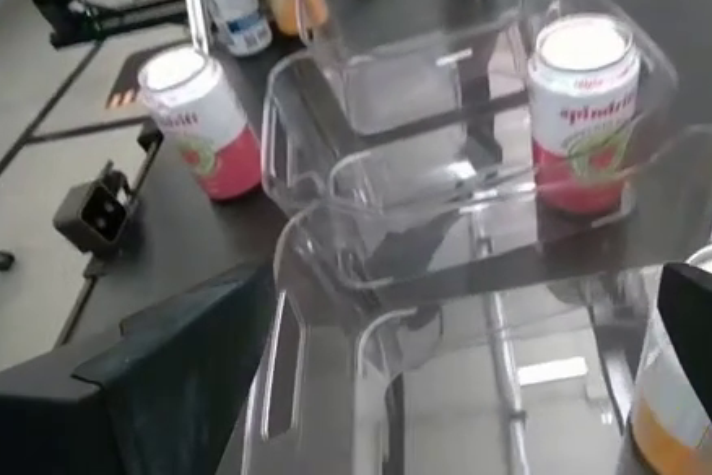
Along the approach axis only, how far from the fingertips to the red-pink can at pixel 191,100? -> About 28.7 centimeters along the axis.
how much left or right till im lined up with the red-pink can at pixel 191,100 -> That's 17.9 centimeters left.
